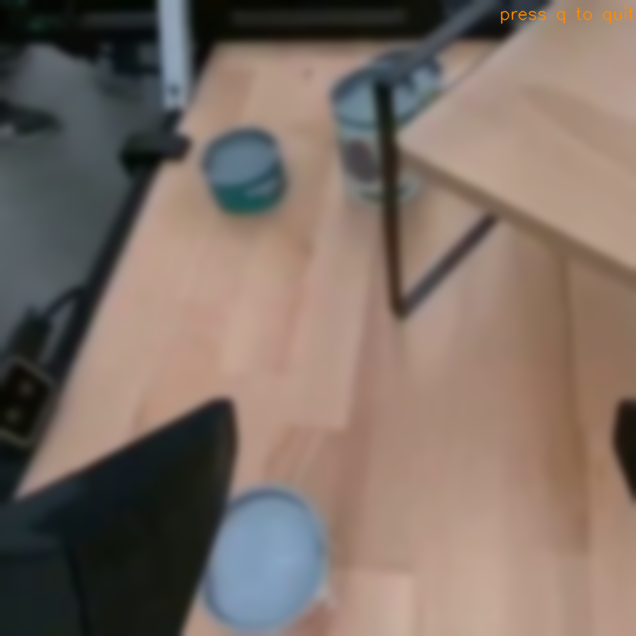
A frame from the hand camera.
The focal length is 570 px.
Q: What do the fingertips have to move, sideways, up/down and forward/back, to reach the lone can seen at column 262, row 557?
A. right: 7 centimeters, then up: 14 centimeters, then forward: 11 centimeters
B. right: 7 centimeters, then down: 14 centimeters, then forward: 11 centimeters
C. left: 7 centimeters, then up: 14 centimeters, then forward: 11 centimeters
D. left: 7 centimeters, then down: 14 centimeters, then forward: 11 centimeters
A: D
